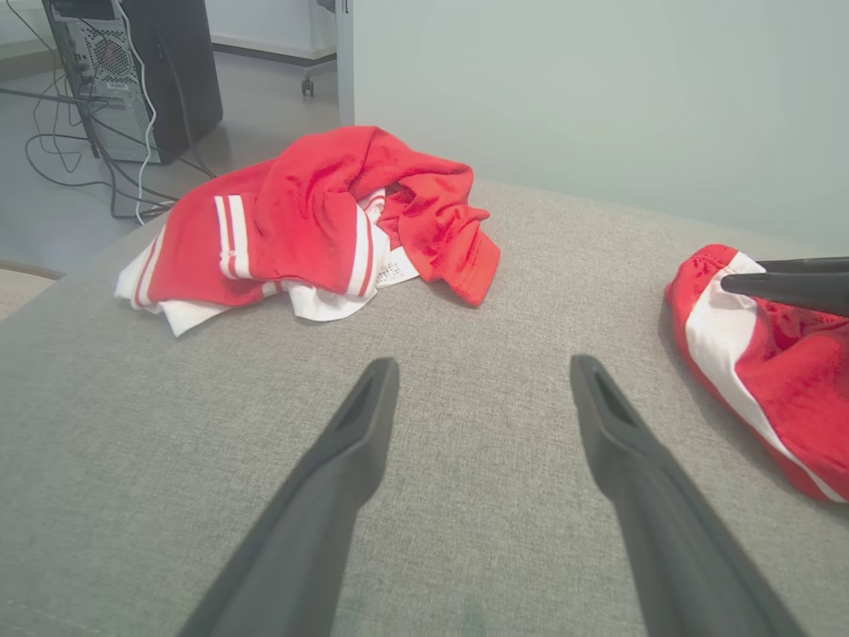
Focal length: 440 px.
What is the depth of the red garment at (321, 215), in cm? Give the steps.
True size ≈ 20.7 cm
Endpoints: (169, 216), (488, 215)
Size in pixels = √((488 - 169)² + (216 - 215)²) = 319 px
Distance = focal length × true size / size in pixels = 440 × 20.7 / 319 = 28.6 cm
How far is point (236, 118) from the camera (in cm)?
164.6
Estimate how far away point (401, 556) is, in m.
0.173
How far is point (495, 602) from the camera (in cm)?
16.7
